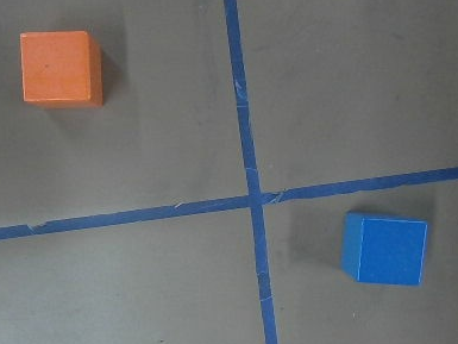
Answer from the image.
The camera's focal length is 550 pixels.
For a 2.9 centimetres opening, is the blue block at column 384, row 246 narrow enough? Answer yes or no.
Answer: No
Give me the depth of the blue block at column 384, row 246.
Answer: 40.6 centimetres.
